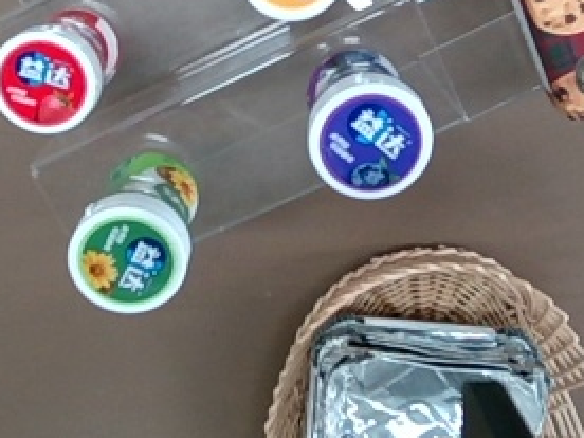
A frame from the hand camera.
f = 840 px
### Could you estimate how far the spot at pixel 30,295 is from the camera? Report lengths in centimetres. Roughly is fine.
Maybe 63 centimetres.

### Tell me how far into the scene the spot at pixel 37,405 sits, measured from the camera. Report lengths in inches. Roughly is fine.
It's about 26 inches away.

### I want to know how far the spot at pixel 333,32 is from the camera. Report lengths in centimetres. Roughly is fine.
I'd say 51 centimetres.

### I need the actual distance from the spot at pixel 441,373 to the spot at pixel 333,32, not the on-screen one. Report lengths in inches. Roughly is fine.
Best guess: 9 inches.

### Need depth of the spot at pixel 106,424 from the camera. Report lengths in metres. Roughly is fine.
0.68 metres, roughly.

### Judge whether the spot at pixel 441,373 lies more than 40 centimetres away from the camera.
yes

